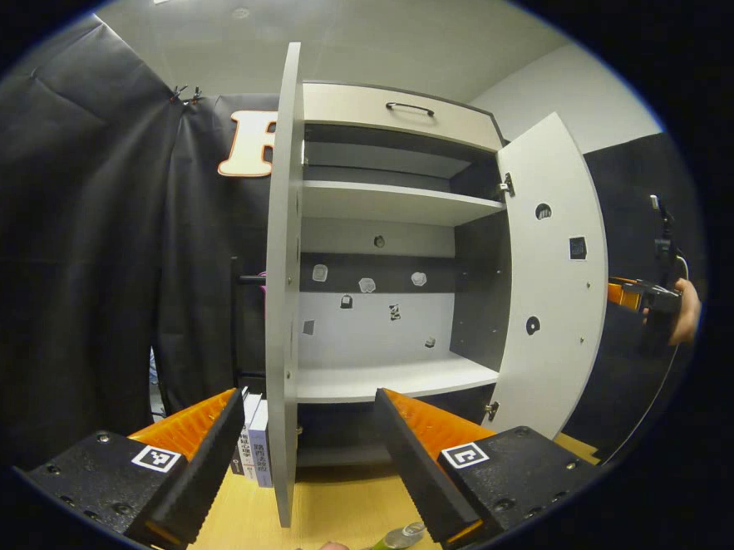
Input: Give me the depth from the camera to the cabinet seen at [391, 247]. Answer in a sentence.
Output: Seen from the camera, the cabinet seen at [391, 247] lies at a depth of 73.9 cm.
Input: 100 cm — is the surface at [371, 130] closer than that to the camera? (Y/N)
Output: Y.
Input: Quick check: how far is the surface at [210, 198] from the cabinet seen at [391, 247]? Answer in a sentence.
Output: Measured in 3D, the distance from the surface at [210, 198] to the cabinet seen at [391, 247] is 55.7 cm.
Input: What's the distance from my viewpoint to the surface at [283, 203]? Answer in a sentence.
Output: Measured from the camera, the surface at [283, 203] is 18.0 cm away.
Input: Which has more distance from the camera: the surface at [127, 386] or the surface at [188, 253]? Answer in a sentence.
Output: Comparing the surface at [188, 253] with the surface at [127, 386], the object at greater depth is the surface at [188, 253].
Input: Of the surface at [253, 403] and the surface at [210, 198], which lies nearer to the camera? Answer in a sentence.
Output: For the surface at [253, 403] versus the surface at [210, 198], closer to the camera is the surface at [253, 403].
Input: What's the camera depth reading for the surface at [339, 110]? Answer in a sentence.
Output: The surface at [339, 110] appears at a camera distance of 43.7 cm.
